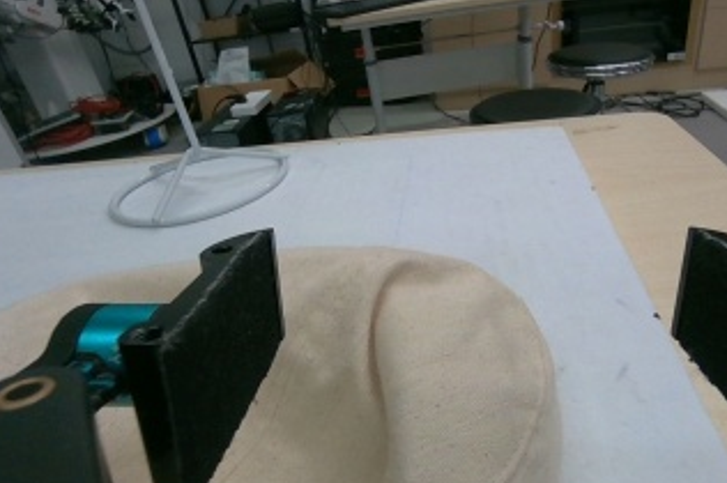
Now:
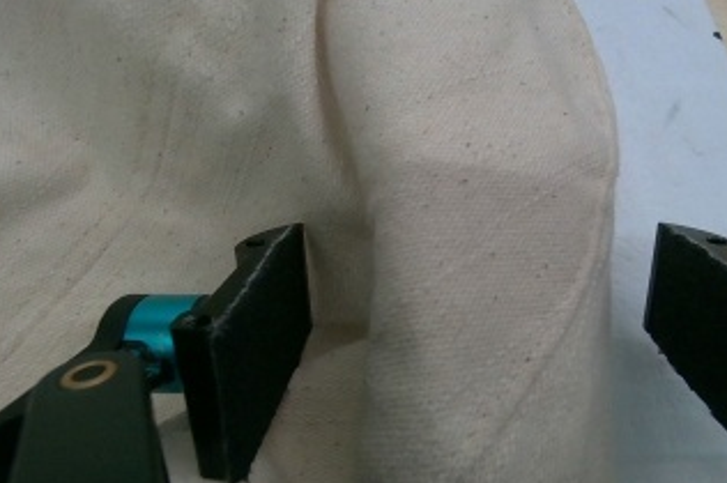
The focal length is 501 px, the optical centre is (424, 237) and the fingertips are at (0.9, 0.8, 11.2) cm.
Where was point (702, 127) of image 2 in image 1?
[644, 382]
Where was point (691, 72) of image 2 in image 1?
[635, 343]
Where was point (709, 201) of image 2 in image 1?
[651, 436]
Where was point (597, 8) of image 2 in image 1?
[567, 304]
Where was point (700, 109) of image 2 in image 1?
[642, 369]
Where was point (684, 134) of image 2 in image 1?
[630, 387]
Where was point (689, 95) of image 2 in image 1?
[634, 359]
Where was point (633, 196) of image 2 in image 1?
[593, 435]
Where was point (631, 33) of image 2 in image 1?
[591, 319]
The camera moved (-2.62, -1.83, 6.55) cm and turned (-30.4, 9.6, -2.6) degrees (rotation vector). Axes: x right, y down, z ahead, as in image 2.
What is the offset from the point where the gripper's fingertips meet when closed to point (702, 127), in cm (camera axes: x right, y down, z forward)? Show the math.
Same point in image 1: (644, 382)
Lens distortion: small
Corrected for the turn = (644, 382) rotated by (30.4, -9.6, 2.6) degrees = (546, 116)
Disparity in x = 546 - 702 = -156 px
Pixels from centre = 546 - 424 = 122 px
Depth = (focal length * move right - pixels from centre * move ahead) / disparity = (501 * (-2.62) - 122 * 6.55) / (-156) = (-1312.62 - 799.1) / (-156) = -2111.72 / (-156) = 13.5 cm
Right of the camera = (x - centre x) * depth / focal length = (702 - 424) * 13.5 / 501 = 7.5 cm
Down from the camera = (y - centre y) * depth / focal length = (127 - 237) * 13.5 / 501 = -3.0 cm
From the fingertips = (right, down, depth) - fingertips = (7.5, -3.0, 13.5) - (0.9, 0.8, 11.2) = (6.6, -3.8, 2.3) cm
Is that point where the fingertips would close? no
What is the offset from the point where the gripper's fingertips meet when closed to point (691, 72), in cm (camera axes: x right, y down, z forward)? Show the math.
Same point in image 1: (635, 343)
Lens distortion: small
Corrected for the turn = (635, 343) rotated by (30.4, -9.6, 2.6) degrees = (546, 78)
Disparity in x = 546 - 691 = -145 px
Pixels from centre = 546 - 424 = 122 px
Depth = (focal length * move right - pixels from centre * move ahead) / disparity = (501 * (-2.62) - 122 * 6.55) / (-145) = (-1312.62 - 799.1) / (-145) = -2111.72 / (-145) = 14.6 cm
Right of the camera = (x - centre x) * depth / focal length = (691 - 424) * 14.6 / 501 = 7.8 cm
Down from the camera = (y - centre y) * depth / focal length = (72 - 237) * 14.6 / 501 = -4.8 cm
From the fingertips = (right, down, depth) - fingertips = (7.8, -4.8, 14.6) - (0.9, 0.8, 11.2) = (6.9, -5.6, 3.4) cm
Is that point where the fingertips would close? no
